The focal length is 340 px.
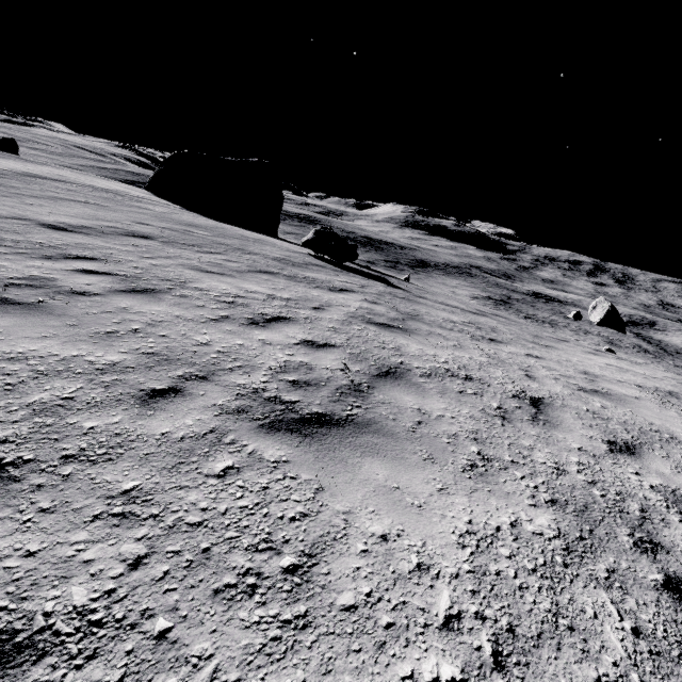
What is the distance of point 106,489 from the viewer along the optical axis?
2.06 metres

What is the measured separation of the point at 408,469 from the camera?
9.46ft

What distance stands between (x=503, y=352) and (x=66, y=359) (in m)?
7.62

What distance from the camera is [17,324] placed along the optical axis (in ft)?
11.9

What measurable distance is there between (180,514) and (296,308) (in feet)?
15.6

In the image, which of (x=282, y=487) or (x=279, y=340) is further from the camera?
(x=279, y=340)

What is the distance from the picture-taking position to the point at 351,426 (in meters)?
3.27

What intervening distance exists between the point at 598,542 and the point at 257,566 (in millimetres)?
2492

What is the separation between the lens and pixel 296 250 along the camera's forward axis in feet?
52.5

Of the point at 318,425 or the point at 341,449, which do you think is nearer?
the point at 341,449

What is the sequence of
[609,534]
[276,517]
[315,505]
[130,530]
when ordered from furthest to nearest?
[609,534] > [315,505] > [276,517] > [130,530]

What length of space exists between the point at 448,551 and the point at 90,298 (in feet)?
17.1

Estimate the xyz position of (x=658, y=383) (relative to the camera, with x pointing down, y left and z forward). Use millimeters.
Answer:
(1116, -8404, 9039)

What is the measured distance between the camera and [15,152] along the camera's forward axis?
130ft

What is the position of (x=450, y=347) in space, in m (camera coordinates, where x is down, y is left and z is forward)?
(0.14, -2.13, 6.65)

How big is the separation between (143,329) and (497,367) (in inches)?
221

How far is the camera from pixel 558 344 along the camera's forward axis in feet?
36.7

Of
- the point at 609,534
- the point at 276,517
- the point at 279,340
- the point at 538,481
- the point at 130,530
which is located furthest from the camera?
the point at 279,340

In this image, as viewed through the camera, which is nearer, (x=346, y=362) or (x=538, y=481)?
(x=538, y=481)

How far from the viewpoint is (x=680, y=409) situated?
6.68 metres

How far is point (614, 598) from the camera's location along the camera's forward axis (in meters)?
2.11

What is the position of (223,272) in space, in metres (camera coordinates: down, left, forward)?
(-1.62, 2.77, 8.03)

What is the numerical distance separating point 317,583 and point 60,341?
347 cm
